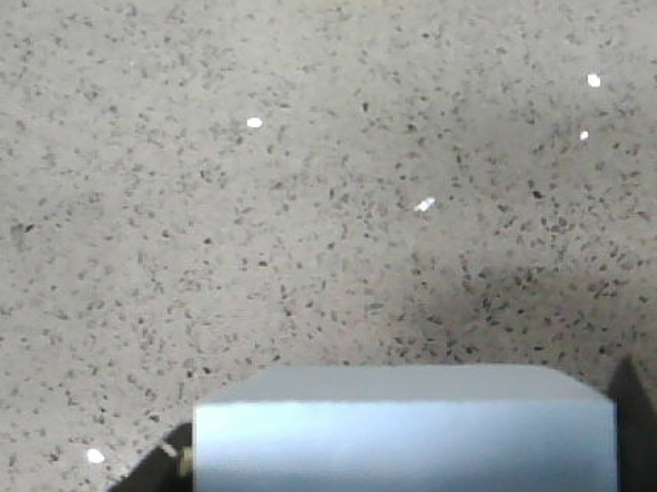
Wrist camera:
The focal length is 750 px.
camera range to the spot at pixel <318, 236> ... 24 centimetres
depth to the spot at pixel <588, 51> ... 23 centimetres
range to the spot at pixel <630, 285> ... 22 centimetres
the spot at pixel <163, 262> z distance from camera ... 25 centimetres
the spot at pixel <209, 215> camera depth ... 25 centimetres
camera depth of the spot at pixel <266, 313> ... 24 centimetres
